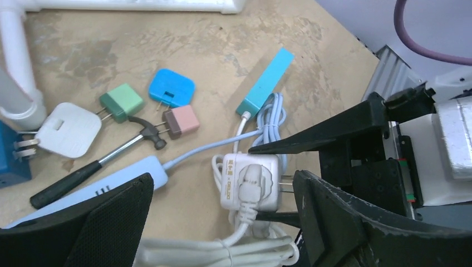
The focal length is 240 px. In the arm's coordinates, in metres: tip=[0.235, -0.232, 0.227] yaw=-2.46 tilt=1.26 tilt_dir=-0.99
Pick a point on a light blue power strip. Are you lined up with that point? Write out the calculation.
Light blue power strip: at (254, 100)
Spot straight below the gripper: (183, 209)
Gap right in the image ≈ 0.090 m
Gap up in the image ≈ 0.168 m
Image right, in the arm's axes = (cos(yaw), sin(yaw)) = (cos(-2.46), sin(-2.46)) = (-0.777, -0.630)
Image up, in the arm's axes = (-sin(yaw), cos(yaw)) = (0.630, -0.777)
Move = gap right × image right + gap up × image up = 0.090 × (-0.777, -0.630) + 0.168 × (0.630, -0.777) = (0.036, -0.187) m
New position = tip + move = (0.235, -0.232) + (0.036, -0.187) = (0.271, -0.419) m
Length of the move = √(0.036² + (-0.187)²) = 0.190 m
Lined up (within 0.02 m)? 0.190 ≥ 0.02, so no
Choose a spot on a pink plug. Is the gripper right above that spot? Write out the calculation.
Pink plug: at (179, 117)
Spot straight below the gripper: (183, 209)
Gap right in the image ≈ -0.022 m
Gap up in the image ≈ 0.129 m
Image right, in the arm's axes = (cos(yaw), sin(yaw)) = (cos(-2.46), sin(-2.46)) = (-0.777, -0.630)
Image up, in the arm's axes = (-sin(yaw), cos(yaw)) = (0.630, -0.777)
Move = gap right × image right + gap up × image up = -0.022 × (-0.777, -0.630) + 0.129 × (0.630, -0.777) = (0.098, -0.086) m
New position = tip + move = (0.235, -0.232) + (0.098, -0.086) = (0.333, -0.318) m
Length of the move = √(0.098² + (-0.086)²) = 0.130 m
Lined up (within 0.02 m)? 0.130 ≥ 0.02, so no
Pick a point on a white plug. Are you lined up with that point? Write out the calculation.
White plug: at (238, 171)
Spot straight below the gripper: (183, 209)
Gap right in the image ≈ 0.033 m
Gap up in the image ≈ 0.025 m
Image right, in the arm's axes = (cos(yaw), sin(yaw)) = (cos(-2.46), sin(-2.46)) = (-0.777, -0.630)
Image up, in the arm's axes = (-sin(yaw), cos(yaw)) = (0.630, -0.777)
Move = gap right × image right + gap up × image up = 0.033 × (-0.777, -0.630) + 0.025 × (0.630, -0.777) = (-0.010, -0.040) m
New position = tip + move = (0.235, -0.232) + (-0.010, -0.040) = (0.225, -0.272) m
Length of the move = √((-0.010)² + (-0.040)²) = 0.041 m
Lined up (within 0.02 m)? 0.041 ≥ 0.02, so no
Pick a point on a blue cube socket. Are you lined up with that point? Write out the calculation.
Blue cube socket: at (171, 87)
Spot straight below the gripper: (183, 209)
Gap right in the image ≈ -0.040 m
Gap up in the image ≈ 0.181 m
Image right, in the arm's axes = (cos(yaw), sin(yaw)) = (cos(-2.46), sin(-2.46)) = (-0.777, -0.630)
Image up, in the arm's axes = (-sin(yaw), cos(yaw)) = (0.630, -0.777)
Move = gap right × image right + gap up × image up = -0.040 × (-0.777, -0.630) + 0.181 × (0.630, -0.777) = (0.145, -0.115) m
New position = tip + move = (0.235, -0.232) + (0.145, -0.115) = (0.380, -0.347) m
Length of the move = √(0.145² + (-0.115)²) = 0.185 m
Lined up (within 0.02 m)? 0.185 ≥ 0.02, so no
